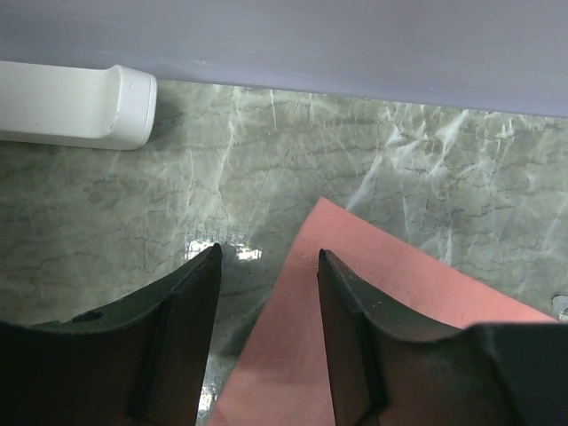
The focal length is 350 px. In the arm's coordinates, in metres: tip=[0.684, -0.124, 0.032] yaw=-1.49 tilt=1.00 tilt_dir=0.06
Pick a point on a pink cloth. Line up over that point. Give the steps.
Pink cloth: at (277, 386)
Going straight down, the gripper lands at: (269, 256)
Offset right in the picture ≈ 0.004 m
Offset up in the picture ≈ -0.057 m
Picture right, in the arm's axes = (cos(yaw), sin(yaw)) = (cos(-1.49), sin(-1.49)) = (0.081, -0.997)
Picture up, in the arm's axes = (-sin(yaw), cos(yaw)) = (0.997, 0.081)
Move = offset right × picture right + offset up × picture up = 0.004 × (0.081, -0.997) + (-0.057) × (0.997, 0.081) = (-0.057, -0.009) m
Goal = tip + move = (0.684, -0.124) + (-0.057, -0.009) = (0.627, -0.133) m
Distance to move = √((-0.057)² + (-0.009)²) = 0.058 m
Lined up already (within 0.02 m)? 0.058 ≥ 0.02, so no
